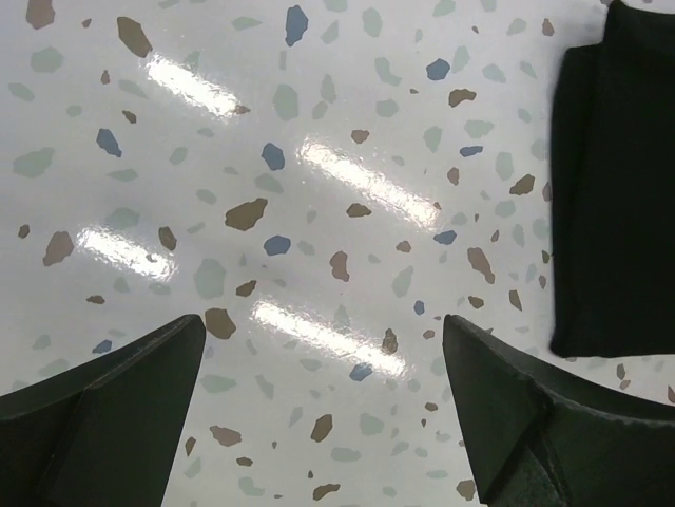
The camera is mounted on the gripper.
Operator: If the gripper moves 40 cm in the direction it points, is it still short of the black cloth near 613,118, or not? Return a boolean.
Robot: False
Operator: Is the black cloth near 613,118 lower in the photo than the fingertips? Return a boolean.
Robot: False.
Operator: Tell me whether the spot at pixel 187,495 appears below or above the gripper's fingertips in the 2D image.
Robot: Below.
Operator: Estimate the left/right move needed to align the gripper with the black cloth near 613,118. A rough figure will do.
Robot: Right by 19 cm.
